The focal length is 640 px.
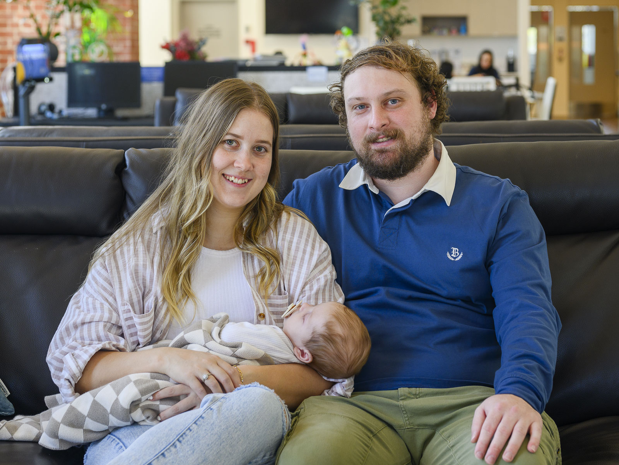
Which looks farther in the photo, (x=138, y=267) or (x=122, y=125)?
(x=122, y=125)

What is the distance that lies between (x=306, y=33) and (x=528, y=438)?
9416 mm

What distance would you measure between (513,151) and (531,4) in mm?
14202

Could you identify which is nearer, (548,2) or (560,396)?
(560,396)

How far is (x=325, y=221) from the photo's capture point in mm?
1672

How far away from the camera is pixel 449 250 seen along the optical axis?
1539 mm

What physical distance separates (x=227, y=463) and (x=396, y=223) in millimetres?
703

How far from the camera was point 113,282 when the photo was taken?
58.0 inches

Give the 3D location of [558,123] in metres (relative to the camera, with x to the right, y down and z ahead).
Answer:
(0.95, -0.42, 2.47)

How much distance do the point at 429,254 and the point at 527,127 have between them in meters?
1.16

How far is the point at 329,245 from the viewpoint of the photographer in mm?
1663

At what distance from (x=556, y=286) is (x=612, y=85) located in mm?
15738

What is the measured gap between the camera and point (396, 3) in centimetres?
849

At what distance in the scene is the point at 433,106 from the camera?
1.76 metres

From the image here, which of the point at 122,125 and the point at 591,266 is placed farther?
the point at 122,125

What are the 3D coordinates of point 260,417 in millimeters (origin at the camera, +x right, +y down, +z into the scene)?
(-94, 353, 1227)

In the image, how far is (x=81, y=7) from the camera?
5.64 metres

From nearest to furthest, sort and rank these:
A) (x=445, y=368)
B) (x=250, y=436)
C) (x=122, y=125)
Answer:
(x=250, y=436) → (x=445, y=368) → (x=122, y=125)

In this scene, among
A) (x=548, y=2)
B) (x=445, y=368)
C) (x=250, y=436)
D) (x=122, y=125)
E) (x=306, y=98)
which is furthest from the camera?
(x=548, y=2)

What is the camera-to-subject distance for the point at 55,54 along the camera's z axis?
16.3 ft

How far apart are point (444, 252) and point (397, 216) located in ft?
0.48

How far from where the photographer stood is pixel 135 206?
5.86ft

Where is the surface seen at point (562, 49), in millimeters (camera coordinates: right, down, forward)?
(5795, -4175, 14767)
